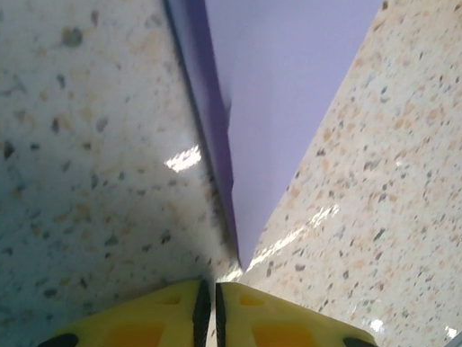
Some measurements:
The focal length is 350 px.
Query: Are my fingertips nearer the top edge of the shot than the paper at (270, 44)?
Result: No
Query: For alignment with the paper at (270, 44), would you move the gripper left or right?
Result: Right
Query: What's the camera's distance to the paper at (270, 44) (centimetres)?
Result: Roughly 8 cm
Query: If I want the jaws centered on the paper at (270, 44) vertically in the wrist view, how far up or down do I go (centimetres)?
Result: Up 6 cm
